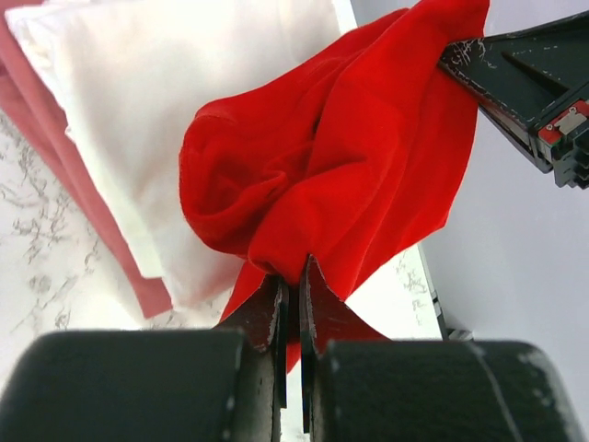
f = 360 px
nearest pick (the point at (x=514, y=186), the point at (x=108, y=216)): the point at (x=108, y=216)
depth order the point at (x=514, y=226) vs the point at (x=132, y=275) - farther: the point at (x=514, y=226)
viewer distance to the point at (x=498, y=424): 0.029 m
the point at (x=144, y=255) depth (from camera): 0.251 m
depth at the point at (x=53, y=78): 0.198 m
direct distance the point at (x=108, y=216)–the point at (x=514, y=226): 0.483 m
